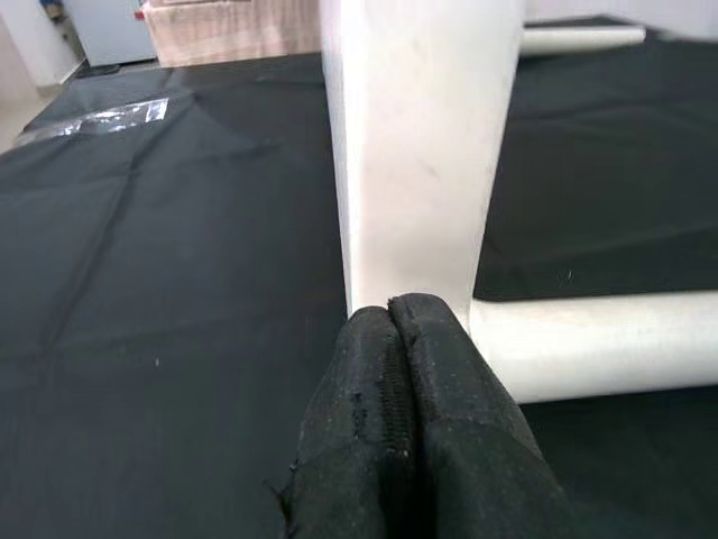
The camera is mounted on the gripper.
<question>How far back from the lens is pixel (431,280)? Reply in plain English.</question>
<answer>Along the camera's viewing axis, pixel (431,280) is 14.5 cm out.</answer>
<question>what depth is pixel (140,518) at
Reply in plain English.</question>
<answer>The distance from the camera to pixel (140,518) is 16.3 cm.</answer>
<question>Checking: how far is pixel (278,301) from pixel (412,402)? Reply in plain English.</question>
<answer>The estimated distance from pixel (412,402) to pixel (278,301) is 19.3 cm.</answer>
